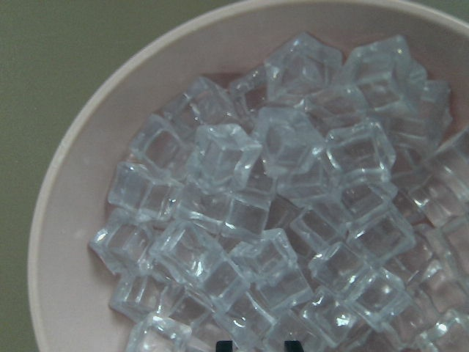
Measured across, the ice at pixel (223, 157) comes to 2.9 centimeters.
Looking through the camera, the ice at pixel (223, 157) is about 16.0 centimeters away.
